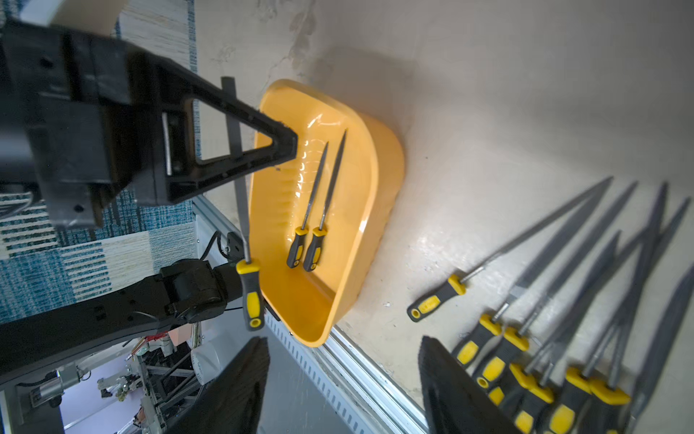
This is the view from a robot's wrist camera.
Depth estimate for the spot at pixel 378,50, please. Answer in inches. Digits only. 8.9
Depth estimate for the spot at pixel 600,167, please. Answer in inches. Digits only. 5.7
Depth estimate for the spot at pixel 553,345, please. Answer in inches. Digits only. 6.8
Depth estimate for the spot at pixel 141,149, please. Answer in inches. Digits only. 4.3
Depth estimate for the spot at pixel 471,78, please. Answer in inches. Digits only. 7.1
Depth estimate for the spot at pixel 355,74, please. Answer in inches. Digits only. 9.8
